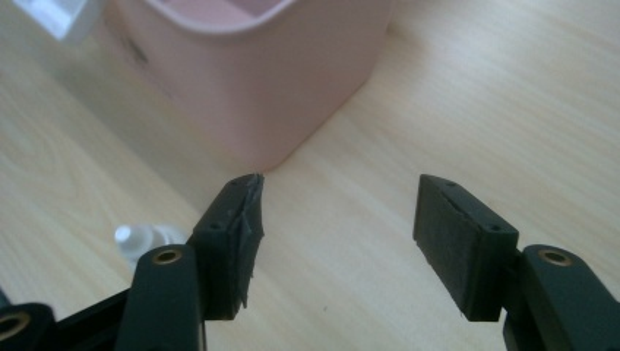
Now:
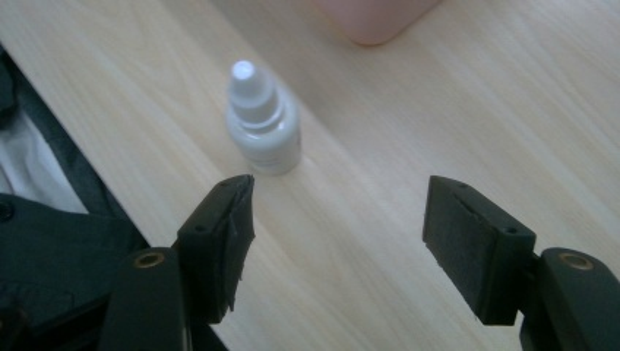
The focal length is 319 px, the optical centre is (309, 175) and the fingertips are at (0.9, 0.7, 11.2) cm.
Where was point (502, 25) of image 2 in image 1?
[370, 141]
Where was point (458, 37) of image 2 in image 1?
[338, 154]
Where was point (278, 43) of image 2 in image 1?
[191, 178]
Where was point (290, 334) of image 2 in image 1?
out of view
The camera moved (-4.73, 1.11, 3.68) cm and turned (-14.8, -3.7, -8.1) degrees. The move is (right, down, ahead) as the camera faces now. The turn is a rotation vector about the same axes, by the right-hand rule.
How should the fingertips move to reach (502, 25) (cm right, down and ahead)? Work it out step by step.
Match in image 1: (370, 141)
Lens distortion: small
Without the rotation = (370, 141) rotated by (14.8, 3.7, 8.1) degrees = (407, 64)
Disparity in x = 407 - 502 = -95 px
Pixels from centre = 407 - 309 = 98 px
Depth = (focal length · move right - pixels from centre · move ahead) / disparity = (319 · (-4.73) - 98 · 3.68) / (-95) = (-1508.87 - 360.64) / (-95) = -1869.51 / (-95) = 19.7 cm
Right of the camera ≈ 12.0 cm
Down from the camera ≈ -9.4 cm
Offset = (right, down, depth) - fingertips = (12.0, -9.4, 19.7) - (0.9, 0.7, 11.2) = (11.1, -10.1, 8.5) cm
Is that point where the fingertips would close? no
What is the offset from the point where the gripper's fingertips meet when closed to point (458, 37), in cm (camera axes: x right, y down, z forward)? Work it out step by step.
Match in image 1: (338, 154)
Lens distortion: small
Without the rotation = (338, 154) rotated by (14.8, 3.7, 8.1) degrees = (370, 74)
Disparity in x = 370 - 458 = -88 px
Pixels from centre = 370 - 309 = 61 px
Depth = (focal length · move right - pixels from centre · move ahead) / disparity = (319 · (-4.73) - 61 · 3.68) / (-88) = (-1508.87 - 224.48) / (-88) = -1733.35 / (-88) = 19.7 cm
Right of the camera = (x - centre x) · depth / focal length = (458 - 309) · 19.7 / 319 = 9.2 cm
Down from the camera = (y - centre y) · depth / focal length = (37 - 175) · 19.7 / 319 = -8.5 cm
Offset = (right, down, depth) - fingertips = (9.2, -8.5, 19.7) - (0.9, 0.7, 11.2) = (8.3, -9.2, 8.5) cm
Is that point where the fingertips would close? no
